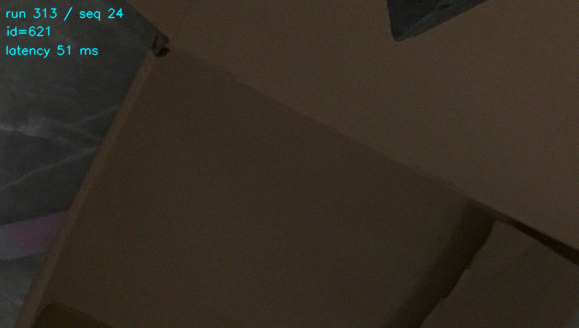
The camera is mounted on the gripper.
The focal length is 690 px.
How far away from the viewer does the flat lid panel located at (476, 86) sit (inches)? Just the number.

13.9

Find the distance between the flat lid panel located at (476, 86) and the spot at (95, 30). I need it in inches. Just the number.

8.0

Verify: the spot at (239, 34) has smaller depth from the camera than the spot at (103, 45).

yes

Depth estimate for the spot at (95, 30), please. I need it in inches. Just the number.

14.7

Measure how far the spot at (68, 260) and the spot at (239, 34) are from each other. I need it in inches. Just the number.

7.4

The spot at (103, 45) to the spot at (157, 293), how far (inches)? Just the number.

6.3

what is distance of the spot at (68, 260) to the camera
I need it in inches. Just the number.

16.3

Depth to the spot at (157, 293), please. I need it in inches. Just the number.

17.0

